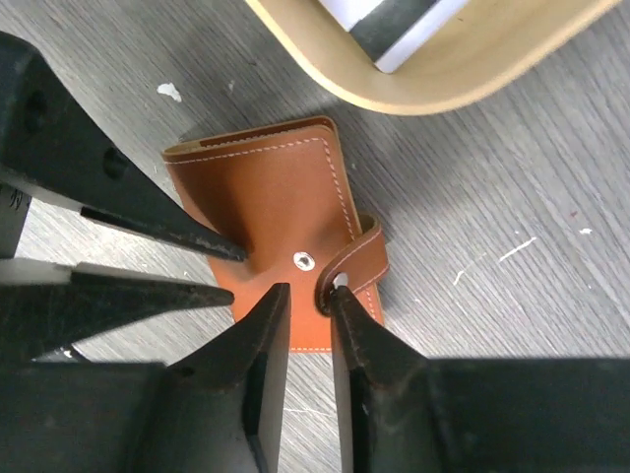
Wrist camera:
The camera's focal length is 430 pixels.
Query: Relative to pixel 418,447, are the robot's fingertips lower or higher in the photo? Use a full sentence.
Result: The robot's fingertips are higher in the photo.
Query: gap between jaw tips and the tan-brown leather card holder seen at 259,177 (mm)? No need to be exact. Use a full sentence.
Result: The gap between the jaw tips and the tan-brown leather card holder seen at 259,177 is about 46 mm.
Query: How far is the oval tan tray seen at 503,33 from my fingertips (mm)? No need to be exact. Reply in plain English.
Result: Distance from the fingertips to the oval tan tray seen at 503,33: 101 mm.
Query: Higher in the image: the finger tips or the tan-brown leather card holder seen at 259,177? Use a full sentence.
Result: The tan-brown leather card holder seen at 259,177 is higher in the image.
